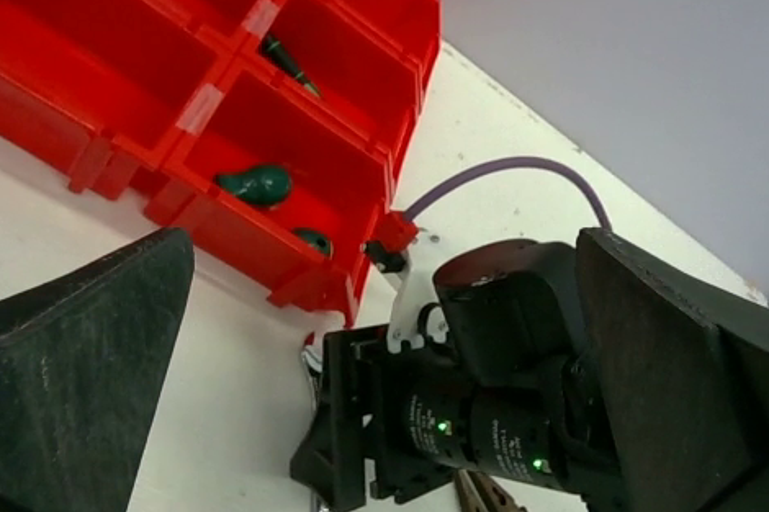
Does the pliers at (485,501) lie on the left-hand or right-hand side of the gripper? right
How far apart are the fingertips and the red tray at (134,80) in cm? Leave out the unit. 39.4
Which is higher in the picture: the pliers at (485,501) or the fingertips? the fingertips
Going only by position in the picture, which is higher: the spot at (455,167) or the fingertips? the spot at (455,167)
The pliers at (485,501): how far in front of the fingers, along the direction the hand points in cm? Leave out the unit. 3.2
